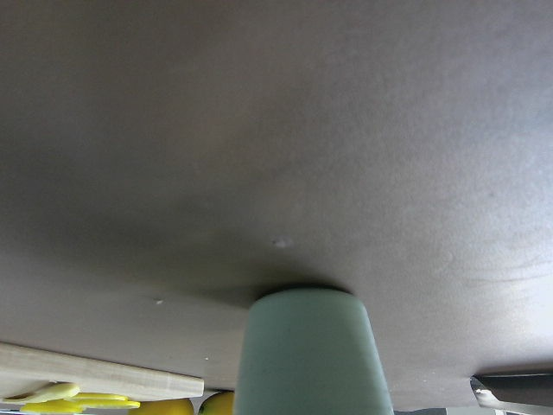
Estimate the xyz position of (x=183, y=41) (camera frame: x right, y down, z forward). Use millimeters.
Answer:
(-17, -30, 72)

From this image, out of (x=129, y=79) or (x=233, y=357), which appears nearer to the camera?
(x=129, y=79)

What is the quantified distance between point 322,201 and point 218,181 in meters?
0.031

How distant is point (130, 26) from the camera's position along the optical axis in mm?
69

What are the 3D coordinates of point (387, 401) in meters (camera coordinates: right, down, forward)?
(0.045, 0.080, 0.163)

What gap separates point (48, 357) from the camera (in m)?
0.289

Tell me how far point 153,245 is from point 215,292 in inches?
2.12

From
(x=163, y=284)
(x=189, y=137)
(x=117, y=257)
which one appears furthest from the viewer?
(x=163, y=284)

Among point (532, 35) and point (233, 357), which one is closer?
point (532, 35)

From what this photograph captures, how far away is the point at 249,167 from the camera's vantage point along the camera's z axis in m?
0.104

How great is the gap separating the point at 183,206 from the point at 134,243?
3.4cm

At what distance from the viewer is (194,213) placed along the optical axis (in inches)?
4.85

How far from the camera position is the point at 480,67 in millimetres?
77

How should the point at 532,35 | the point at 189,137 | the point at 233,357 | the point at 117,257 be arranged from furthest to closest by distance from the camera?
the point at 233,357, the point at 117,257, the point at 189,137, the point at 532,35

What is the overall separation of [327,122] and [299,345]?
0.339 feet

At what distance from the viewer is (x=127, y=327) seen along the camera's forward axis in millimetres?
236

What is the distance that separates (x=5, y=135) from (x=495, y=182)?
0.411ft

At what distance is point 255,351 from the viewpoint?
0.169m

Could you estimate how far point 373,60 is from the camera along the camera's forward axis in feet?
0.247

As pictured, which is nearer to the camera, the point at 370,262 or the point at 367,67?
the point at 367,67

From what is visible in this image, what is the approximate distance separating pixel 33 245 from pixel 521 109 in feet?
0.508

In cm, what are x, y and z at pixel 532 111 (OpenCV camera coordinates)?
(5.6, -2.1, 8.7)

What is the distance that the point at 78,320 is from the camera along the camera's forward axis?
224 mm
